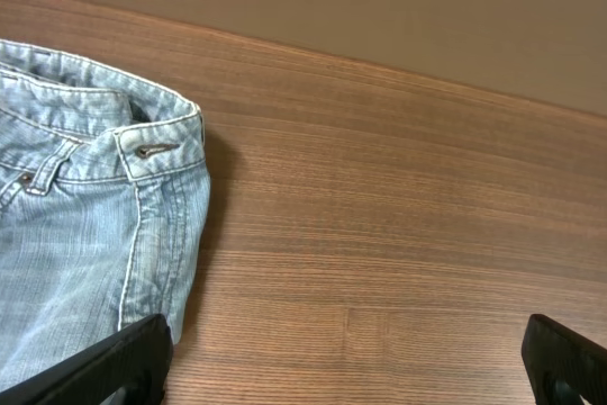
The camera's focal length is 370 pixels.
side shift to align with the waistband at <159, 142>:
Left: 0.140 m
jaw tip to the shorts at <69, 214> distance:
0.275 m
